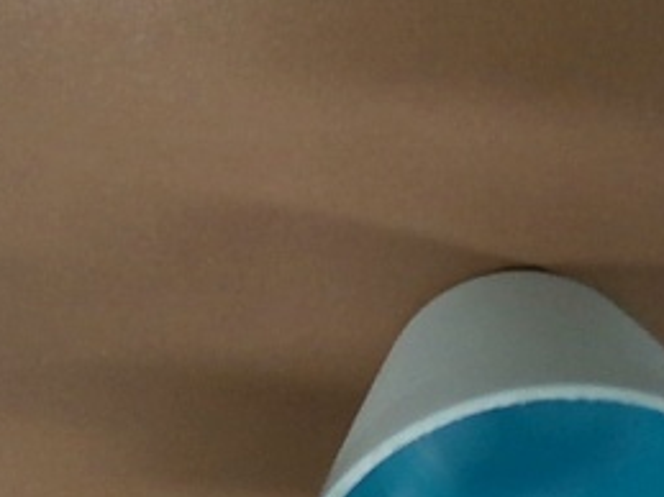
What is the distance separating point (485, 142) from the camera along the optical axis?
0.645 ft

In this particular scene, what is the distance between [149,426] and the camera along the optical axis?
221mm

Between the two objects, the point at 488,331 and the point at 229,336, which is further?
the point at 229,336

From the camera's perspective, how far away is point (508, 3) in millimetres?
189

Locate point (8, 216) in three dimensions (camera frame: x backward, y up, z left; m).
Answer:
(-0.211, 0.007, 0.066)

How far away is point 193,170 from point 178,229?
13 mm

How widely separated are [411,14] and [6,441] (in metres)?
0.13

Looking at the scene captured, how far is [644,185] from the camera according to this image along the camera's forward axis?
196 mm

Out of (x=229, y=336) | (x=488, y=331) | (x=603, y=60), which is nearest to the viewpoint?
(x=488, y=331)

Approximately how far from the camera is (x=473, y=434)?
0.21 m

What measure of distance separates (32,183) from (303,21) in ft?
0.21

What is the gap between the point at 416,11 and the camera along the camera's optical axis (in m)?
0.19

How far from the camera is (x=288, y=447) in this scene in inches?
8.62

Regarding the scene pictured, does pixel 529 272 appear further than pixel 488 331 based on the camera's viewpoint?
Yes

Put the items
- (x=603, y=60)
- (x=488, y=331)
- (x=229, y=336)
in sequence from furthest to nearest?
(x=229, y=336) → (x=603, y=60) → (x=488, y=331)

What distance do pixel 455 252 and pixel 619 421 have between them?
0.05 meters

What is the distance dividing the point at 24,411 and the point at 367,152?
95 millimetres

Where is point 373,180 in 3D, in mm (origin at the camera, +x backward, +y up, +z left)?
(-201, 14, -9)

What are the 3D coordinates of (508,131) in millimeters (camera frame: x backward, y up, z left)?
(-195, 23, -35)

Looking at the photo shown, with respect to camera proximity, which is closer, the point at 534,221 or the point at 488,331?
the point at 488,331

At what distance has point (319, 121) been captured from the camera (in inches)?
7.82

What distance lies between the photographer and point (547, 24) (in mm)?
189

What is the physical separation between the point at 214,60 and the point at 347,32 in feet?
0.09
